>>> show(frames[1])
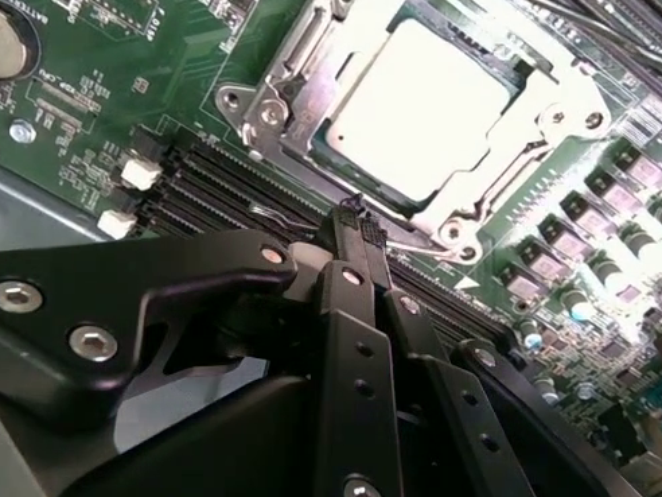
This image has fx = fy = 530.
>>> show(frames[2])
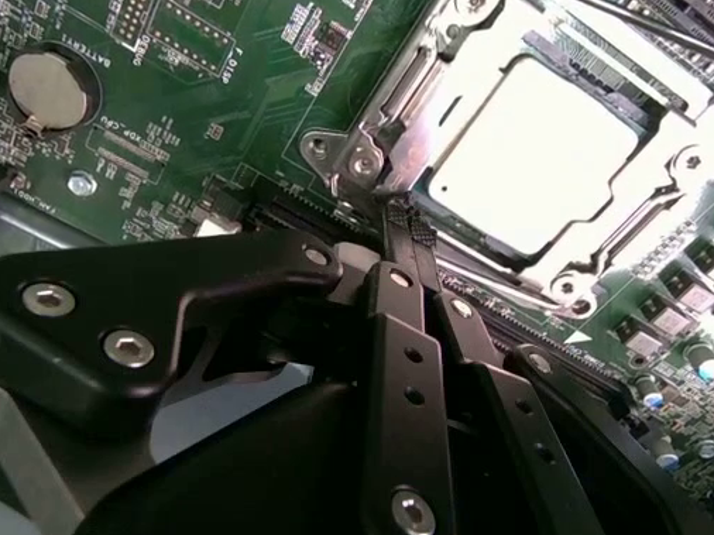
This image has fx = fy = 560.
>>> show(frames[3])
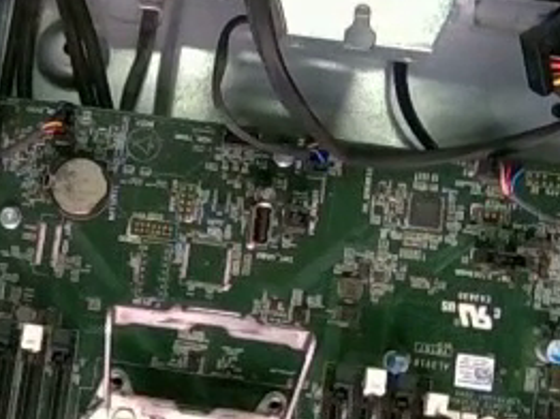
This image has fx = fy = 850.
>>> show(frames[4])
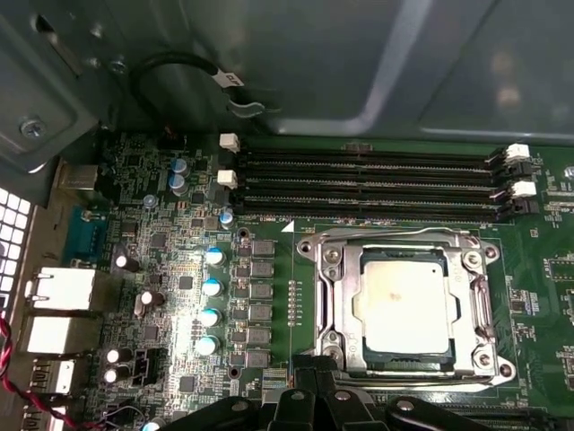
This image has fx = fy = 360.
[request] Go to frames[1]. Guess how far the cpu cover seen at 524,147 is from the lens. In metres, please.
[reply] Approx. 0.163 m
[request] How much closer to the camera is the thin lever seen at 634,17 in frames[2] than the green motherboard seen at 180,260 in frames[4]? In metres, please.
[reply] 0.049 m
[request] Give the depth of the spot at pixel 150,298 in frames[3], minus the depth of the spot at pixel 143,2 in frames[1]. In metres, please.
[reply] 0.148 m
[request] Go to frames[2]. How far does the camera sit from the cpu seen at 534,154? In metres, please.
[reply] Approx. 0.141 m
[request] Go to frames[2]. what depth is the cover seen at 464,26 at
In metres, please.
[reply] Approx. 0.128 m
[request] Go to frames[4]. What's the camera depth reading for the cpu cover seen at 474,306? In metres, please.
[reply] Approx. 0.167 m
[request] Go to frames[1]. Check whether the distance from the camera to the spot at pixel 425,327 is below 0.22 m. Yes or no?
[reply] Yes
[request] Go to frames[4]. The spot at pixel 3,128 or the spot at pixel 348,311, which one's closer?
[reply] The spot at pixel 3,128
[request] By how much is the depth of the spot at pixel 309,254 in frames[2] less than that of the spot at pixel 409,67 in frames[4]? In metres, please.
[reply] 0.036 m
